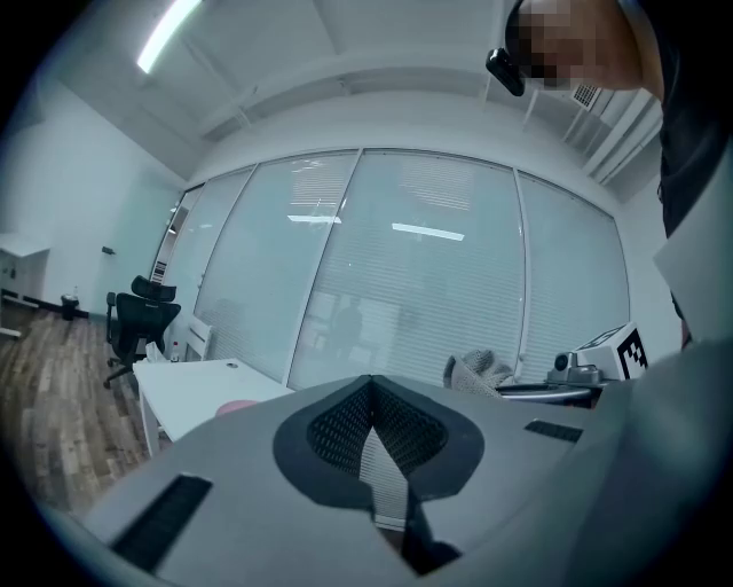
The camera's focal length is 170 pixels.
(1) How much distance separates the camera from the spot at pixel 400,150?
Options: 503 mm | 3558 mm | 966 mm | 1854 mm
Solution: 966 mm
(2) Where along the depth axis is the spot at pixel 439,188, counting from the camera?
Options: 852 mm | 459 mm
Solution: 852 mm
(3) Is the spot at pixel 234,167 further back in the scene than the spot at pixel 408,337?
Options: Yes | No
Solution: Yes
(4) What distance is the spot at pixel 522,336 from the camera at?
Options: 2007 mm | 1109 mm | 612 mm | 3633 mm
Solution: 612 mm
